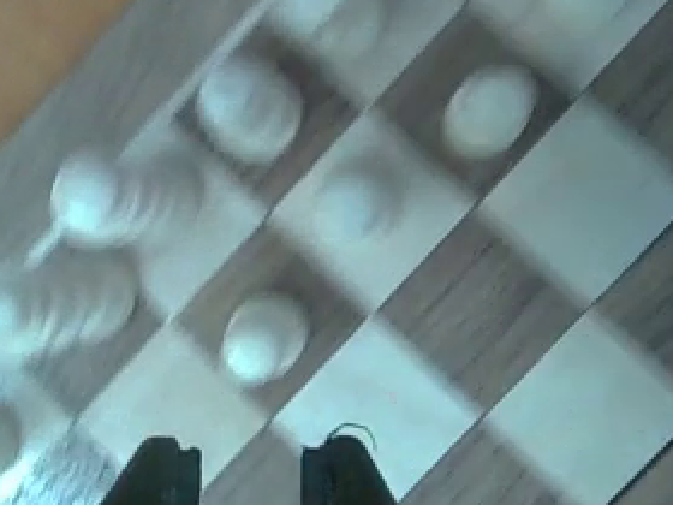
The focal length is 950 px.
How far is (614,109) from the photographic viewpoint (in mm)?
193

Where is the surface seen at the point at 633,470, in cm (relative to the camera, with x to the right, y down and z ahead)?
(5.7, 4.2, 19.5)

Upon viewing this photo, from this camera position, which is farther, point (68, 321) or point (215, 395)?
point (215, 395)

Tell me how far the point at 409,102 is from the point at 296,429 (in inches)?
2.82

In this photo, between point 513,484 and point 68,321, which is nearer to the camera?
point 68,321

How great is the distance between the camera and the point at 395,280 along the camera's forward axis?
0.646 ft

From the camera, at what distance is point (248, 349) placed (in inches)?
7.80

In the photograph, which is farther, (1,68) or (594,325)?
(1,68)

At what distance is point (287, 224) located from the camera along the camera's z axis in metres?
0.198

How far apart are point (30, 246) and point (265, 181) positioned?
2.13 inches

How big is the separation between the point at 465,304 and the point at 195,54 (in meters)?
0.077

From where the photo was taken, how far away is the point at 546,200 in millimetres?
194

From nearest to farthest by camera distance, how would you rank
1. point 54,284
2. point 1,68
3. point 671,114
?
point 54,284
point 671,114
point 1,68

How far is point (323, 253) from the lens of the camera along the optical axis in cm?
19.8

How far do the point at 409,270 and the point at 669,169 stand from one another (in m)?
0.055

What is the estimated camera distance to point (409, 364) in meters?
0.197

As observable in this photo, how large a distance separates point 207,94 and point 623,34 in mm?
88

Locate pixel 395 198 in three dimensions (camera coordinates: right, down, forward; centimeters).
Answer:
(1.2, -1.1, 19.6)

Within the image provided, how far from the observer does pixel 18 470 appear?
0.671 feet

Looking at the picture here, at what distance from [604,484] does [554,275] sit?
0.137ft

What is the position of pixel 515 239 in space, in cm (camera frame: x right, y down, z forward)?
(3.6, -0.3, 19.5)

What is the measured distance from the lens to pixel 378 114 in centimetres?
19.6

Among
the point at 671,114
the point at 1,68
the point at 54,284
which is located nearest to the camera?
the point at 54,284
